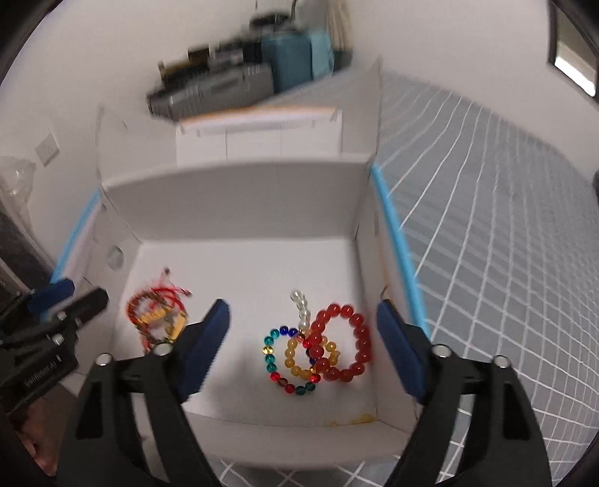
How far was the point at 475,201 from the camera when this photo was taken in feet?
1.202

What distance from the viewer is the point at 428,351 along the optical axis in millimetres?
68

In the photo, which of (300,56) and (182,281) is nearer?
(182,281)

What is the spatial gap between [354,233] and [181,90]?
2.372 ft

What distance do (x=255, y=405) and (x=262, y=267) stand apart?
0.524ft

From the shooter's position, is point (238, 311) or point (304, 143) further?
point (304, 143)

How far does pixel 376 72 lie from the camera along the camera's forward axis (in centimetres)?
18.7

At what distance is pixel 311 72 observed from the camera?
32.23 inches

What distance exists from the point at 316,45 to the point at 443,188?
0.871 m

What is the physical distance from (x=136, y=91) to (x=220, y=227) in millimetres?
790

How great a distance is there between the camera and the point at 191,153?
408 mm

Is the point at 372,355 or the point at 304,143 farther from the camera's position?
the point at 304,143

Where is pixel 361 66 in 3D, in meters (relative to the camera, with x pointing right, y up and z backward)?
(0.292, 0.929, -0.914)

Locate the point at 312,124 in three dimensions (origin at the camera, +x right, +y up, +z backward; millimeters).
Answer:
(12, 231, -401)

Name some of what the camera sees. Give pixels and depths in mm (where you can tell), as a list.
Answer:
- pearl strand [303, 311]
- grey checked cover [486, 244]: 296 mm
- red bead bracelet [342, 344]

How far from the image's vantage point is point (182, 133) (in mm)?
395

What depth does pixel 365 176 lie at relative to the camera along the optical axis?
8.63 inches

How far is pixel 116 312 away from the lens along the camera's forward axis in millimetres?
227
